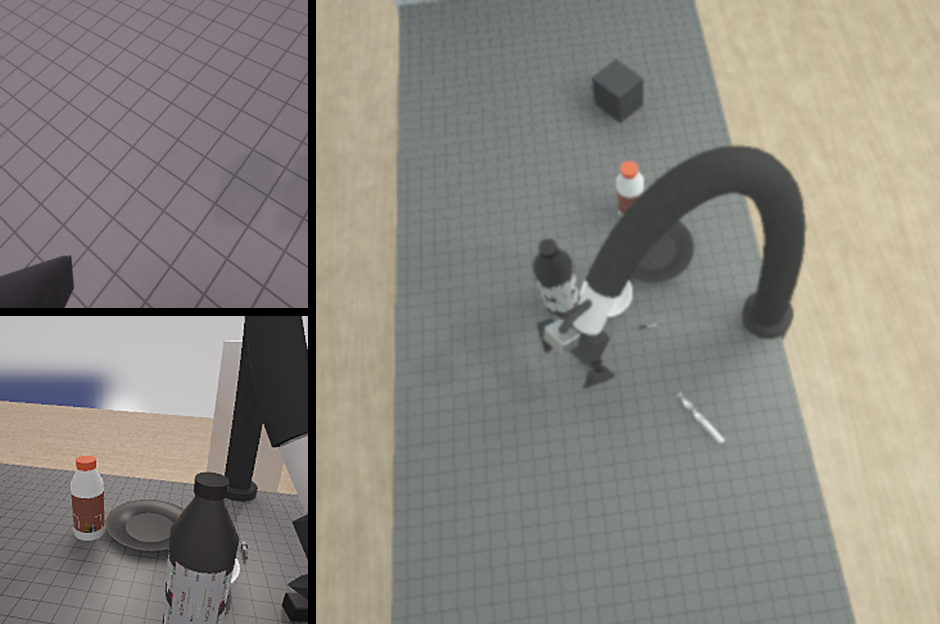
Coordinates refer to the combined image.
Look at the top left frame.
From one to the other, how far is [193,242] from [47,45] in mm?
245

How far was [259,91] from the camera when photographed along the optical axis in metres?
0.225

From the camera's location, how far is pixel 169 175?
0.202 metres

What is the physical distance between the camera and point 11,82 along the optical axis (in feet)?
0.871

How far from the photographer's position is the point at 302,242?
171 mm

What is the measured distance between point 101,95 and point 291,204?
0.179 metres

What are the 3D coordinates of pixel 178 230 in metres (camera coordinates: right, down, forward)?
(0.017, 0.053, 0.184)

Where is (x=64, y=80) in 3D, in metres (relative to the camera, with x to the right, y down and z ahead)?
(-0.086, -0.071, 0.258)

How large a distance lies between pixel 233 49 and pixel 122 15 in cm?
12.6

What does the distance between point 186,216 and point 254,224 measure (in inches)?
1.81

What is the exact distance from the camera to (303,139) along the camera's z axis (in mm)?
201

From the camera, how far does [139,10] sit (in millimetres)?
290

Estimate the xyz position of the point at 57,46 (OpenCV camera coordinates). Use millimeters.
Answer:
(-101, -112, 280)

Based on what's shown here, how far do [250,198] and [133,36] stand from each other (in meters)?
0.196

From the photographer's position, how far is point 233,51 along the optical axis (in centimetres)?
24.8

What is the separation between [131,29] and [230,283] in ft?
0.819

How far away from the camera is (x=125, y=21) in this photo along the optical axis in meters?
0.285

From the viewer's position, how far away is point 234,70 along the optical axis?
0.238 metres
